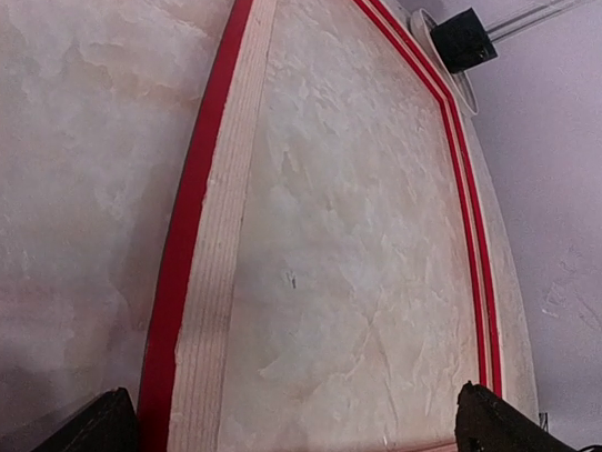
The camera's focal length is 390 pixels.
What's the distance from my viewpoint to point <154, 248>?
12.1 cm, roughly.

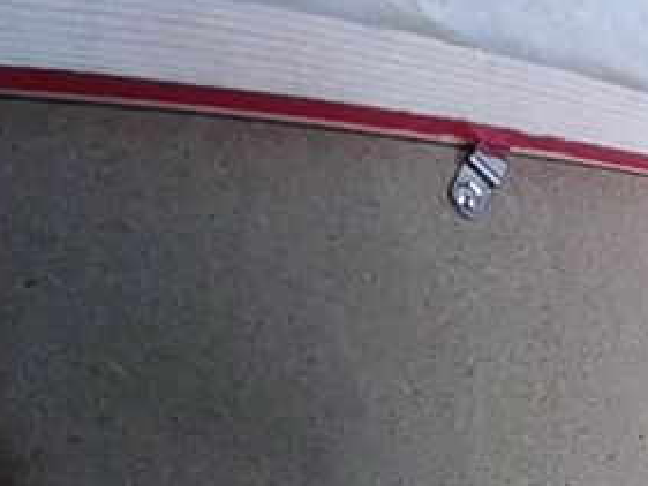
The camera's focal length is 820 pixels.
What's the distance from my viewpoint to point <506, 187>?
16.8 cm, roughly.

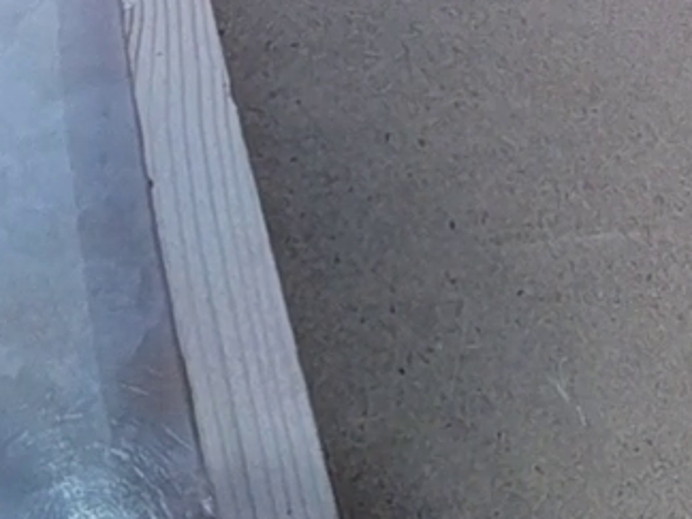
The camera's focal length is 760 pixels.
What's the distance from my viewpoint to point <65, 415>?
11.0 cm, roughly.

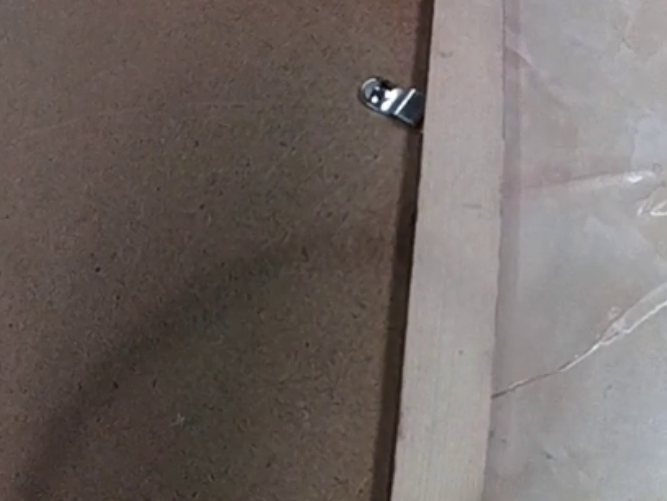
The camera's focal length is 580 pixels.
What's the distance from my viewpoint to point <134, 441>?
11.1 cm, roughly.

